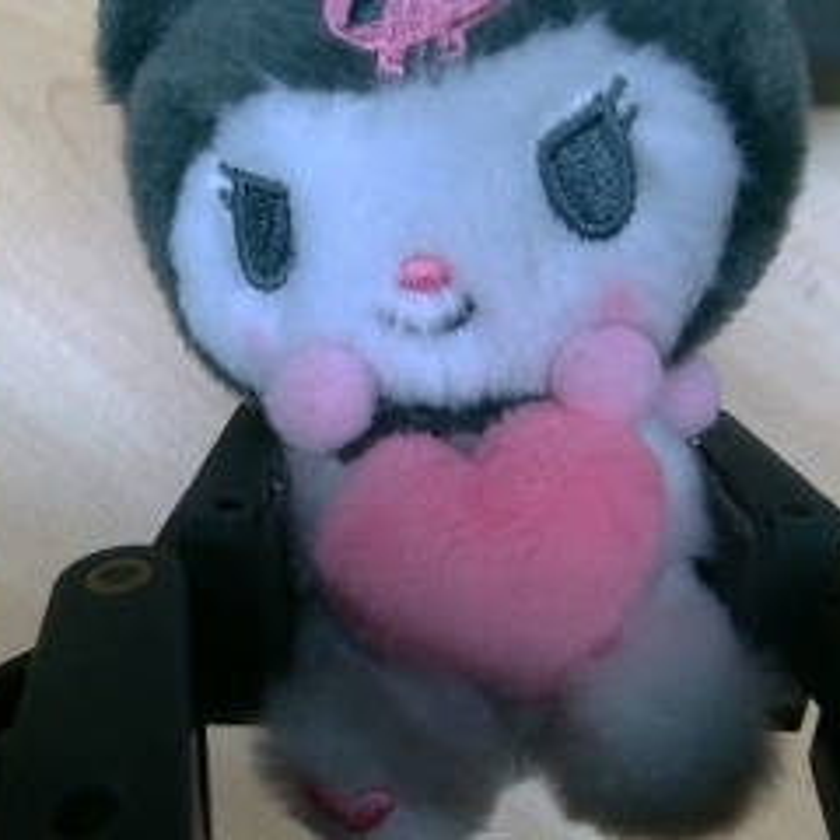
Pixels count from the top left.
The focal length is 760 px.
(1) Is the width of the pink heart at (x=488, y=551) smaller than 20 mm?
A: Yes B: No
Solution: B: No
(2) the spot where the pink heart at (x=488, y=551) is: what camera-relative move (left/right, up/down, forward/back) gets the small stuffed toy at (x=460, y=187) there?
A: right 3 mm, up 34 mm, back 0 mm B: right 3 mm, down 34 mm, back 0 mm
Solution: B: right 3 mm, down 34 mm, back 0 mm
